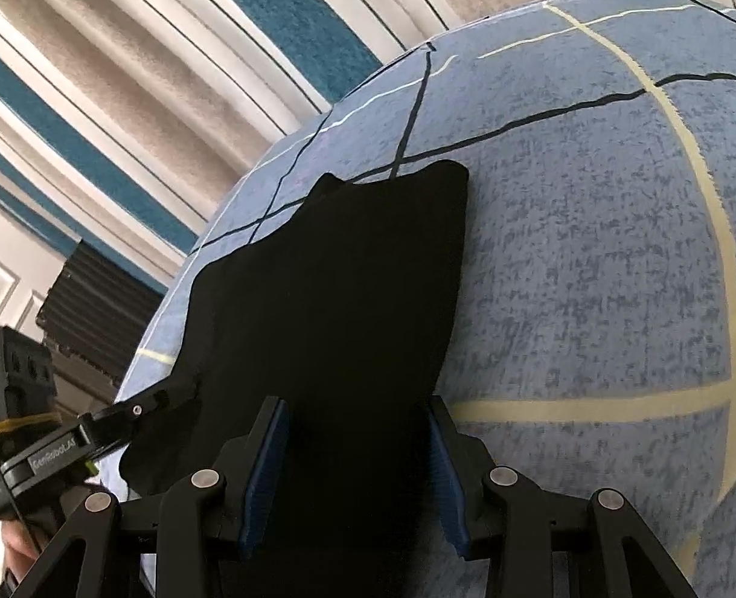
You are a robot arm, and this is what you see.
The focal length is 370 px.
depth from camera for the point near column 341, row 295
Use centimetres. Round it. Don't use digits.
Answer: Sixteen centimetres
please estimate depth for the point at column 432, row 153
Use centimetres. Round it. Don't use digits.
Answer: Twenty centimetres
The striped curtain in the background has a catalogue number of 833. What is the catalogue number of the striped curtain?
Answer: The catalogue number of the striped curtain is 833.
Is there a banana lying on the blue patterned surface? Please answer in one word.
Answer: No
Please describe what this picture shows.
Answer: A black piece of fabric lies on a blue patterned surface with yellow and dark lines, with gripper jaws in the foreground, another gripper device at the left, and striped curtains in the background.
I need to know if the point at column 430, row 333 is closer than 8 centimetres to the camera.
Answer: No
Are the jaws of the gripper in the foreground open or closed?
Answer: The jaws of the gripper are open.
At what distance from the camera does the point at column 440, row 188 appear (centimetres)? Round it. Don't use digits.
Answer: Sixteen centimetres
